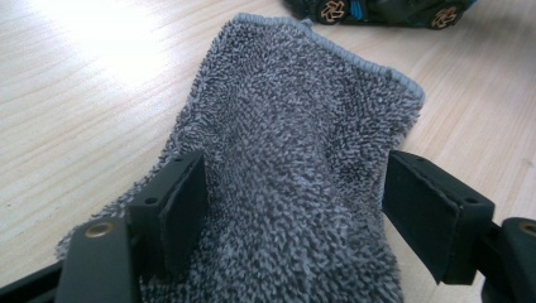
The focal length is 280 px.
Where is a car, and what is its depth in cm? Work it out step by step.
Position in the image: (432, 14)
Opposite edges: (301, 15), (462, 15)
Size in pixels = 462 − 301 = 161 px
True size ≈ 12.0 cm
Distance = focal length × true size / size in pixels = 280 × 12.0 / 161 = 20.9 cm
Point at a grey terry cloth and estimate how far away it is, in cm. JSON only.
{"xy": [296, 116], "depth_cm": 11.2}
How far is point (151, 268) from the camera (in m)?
0.065
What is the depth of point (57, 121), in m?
0.130
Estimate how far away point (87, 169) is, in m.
0.118
